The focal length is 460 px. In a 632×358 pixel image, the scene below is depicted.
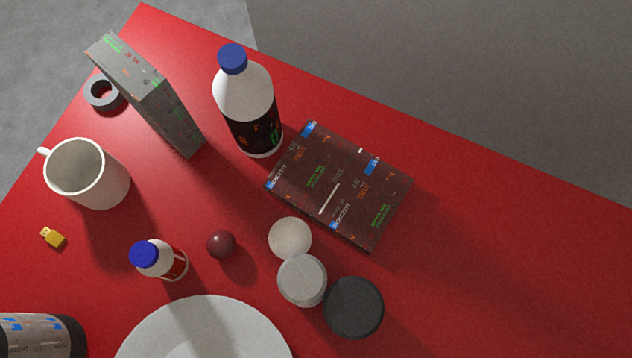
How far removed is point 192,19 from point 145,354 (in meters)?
1.20

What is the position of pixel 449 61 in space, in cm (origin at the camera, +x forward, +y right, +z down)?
(97.6, 28.2, -24.9)

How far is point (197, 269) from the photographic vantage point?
0.62 meters

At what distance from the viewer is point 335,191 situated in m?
0.62

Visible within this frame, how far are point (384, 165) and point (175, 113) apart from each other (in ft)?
0.93

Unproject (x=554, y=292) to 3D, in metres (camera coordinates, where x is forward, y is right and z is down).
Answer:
(0.605, 0.312, 0.149)

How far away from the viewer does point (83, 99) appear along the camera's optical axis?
0.70m

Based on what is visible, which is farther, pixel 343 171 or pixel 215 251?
pixel 343 171

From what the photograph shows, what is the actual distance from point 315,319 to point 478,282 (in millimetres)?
220

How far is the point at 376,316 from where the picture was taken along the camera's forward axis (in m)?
0.48

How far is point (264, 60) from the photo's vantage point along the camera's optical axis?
71.4 cm

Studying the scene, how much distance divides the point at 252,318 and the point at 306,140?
0.25 m

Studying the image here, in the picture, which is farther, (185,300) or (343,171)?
(343,171)

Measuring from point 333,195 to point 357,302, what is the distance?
17.5 cm

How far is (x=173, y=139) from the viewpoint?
0.60m

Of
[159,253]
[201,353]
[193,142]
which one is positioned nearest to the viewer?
[159,253]

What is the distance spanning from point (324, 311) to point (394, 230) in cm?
18.8

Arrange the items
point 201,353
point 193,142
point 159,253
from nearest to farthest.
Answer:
1. point 159,253
2. point 201,353
3. point 193,142

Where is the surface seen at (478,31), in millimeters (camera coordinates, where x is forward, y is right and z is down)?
(858, 302, -274)

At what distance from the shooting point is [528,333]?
1.937ft

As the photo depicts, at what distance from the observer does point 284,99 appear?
693mm

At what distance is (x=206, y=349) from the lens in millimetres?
588

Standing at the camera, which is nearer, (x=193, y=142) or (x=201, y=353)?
(x=201, y=353)
